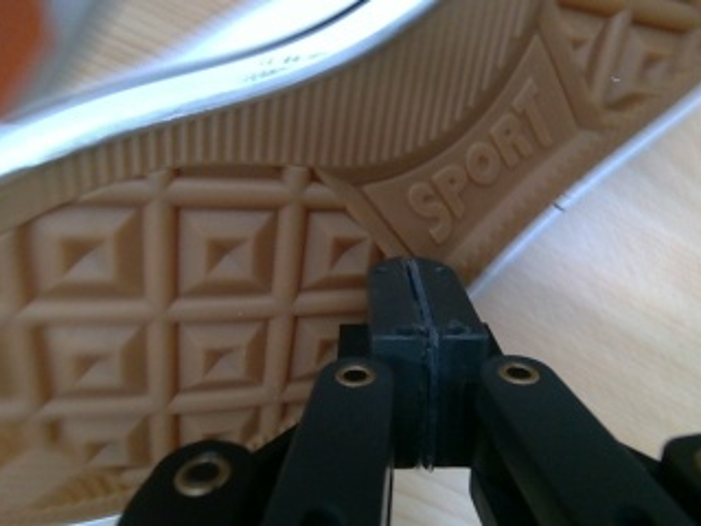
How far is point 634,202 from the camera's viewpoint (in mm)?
152

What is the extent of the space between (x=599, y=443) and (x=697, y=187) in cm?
13.8

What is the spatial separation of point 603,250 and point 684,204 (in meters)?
0.032

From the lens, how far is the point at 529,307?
5.82 inches

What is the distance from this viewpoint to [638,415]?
5.64 inches

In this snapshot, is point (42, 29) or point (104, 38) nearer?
point (42, 29)

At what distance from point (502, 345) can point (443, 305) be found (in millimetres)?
72

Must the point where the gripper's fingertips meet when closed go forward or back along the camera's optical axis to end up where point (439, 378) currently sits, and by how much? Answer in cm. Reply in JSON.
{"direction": "back", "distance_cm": 3.5}

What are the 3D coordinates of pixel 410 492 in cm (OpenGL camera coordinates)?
(1.8, -6.8, -14.1)

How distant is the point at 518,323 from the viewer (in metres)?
0.147

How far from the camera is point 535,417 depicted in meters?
0.061

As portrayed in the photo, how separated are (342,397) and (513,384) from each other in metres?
0.025

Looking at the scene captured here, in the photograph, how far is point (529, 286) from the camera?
14.9cm

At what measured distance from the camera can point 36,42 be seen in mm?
138

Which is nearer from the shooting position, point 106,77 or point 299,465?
point 299,465

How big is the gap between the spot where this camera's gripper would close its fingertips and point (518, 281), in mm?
55

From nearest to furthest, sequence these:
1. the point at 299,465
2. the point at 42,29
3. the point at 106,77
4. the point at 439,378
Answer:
1. the point at 299,465
2. the point at 439,378
3. the point at 42,29
4. the point at 106,77

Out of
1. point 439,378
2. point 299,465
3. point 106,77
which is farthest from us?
point 106,77

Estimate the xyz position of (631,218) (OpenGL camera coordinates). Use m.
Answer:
(0.092, 0.015, -0.151)

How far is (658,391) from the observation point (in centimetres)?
14.4

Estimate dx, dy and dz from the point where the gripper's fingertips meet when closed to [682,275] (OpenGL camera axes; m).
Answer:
(0.094, 0.003, -0.037)

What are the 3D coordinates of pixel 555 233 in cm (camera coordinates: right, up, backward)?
(6.6, 1.0, -15.1)

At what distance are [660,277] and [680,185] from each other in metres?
0.032

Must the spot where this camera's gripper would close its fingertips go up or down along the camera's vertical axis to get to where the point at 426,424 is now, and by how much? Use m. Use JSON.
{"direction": "down", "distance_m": 0.020}

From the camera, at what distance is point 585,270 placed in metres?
0.149

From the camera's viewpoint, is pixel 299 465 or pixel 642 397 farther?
pixel 642 397
